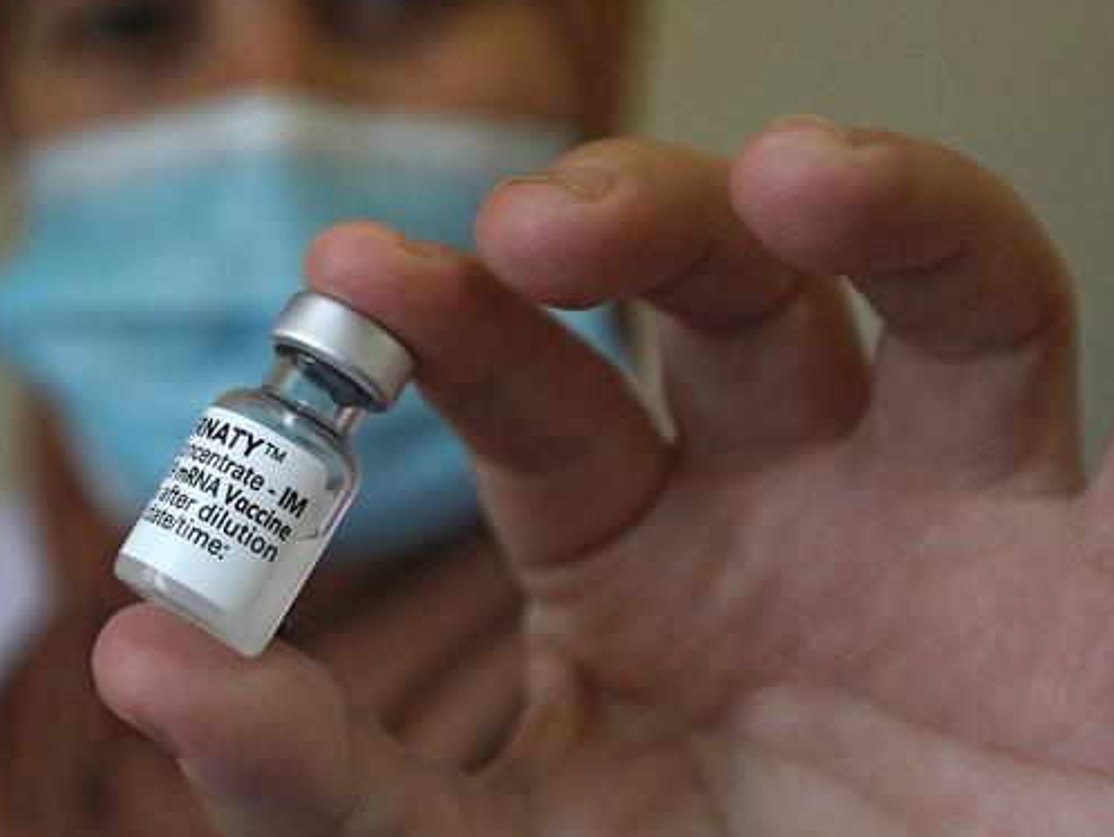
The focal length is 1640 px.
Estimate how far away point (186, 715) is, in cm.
15.6
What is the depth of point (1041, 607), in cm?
18.2
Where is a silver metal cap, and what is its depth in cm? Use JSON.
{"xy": [345, 345], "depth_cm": 16.9}
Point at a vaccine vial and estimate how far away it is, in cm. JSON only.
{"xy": [267, 475], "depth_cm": 16.4}
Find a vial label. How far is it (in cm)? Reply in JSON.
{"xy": [233, 511], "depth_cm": 16.3}
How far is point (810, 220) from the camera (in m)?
0.164
